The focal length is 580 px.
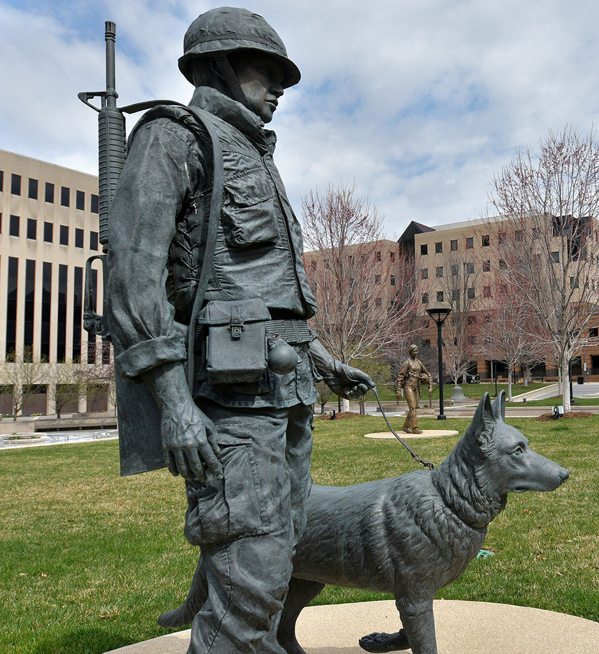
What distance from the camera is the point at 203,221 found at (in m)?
2.24

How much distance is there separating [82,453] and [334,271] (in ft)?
40.1

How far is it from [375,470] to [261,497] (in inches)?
349

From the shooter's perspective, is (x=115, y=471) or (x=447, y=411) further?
(x=447, y=411)

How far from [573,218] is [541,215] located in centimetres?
108

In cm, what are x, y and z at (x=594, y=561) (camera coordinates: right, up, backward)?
(284, -226, -564)

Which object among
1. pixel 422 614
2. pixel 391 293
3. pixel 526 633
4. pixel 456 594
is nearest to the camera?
pixel 422 614

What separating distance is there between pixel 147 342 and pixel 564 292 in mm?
20755

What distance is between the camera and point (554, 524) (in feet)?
23.1

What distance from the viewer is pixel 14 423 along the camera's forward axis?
27688 millimetres

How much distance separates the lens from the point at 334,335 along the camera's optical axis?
2408cm

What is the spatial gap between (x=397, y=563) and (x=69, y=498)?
834cm

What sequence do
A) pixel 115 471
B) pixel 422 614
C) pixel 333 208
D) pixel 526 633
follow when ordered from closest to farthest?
pixel 422 614, pixel 526 633, pixel 115 471, pixel 333 208

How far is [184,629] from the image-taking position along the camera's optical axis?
4.28 meters

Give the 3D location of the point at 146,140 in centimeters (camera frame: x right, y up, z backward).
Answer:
(-57, 70, -218)

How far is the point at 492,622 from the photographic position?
13.1ft

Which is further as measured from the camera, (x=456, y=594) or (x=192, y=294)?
(x=456, y=594)

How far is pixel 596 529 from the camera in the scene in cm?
668

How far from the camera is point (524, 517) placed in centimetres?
745

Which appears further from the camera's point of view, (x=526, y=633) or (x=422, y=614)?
(x=526, y=633)

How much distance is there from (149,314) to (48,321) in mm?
45961

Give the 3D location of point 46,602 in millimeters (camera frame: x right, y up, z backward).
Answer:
(-2187, -2388, -5062)

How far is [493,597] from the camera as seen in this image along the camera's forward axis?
4.88 meters
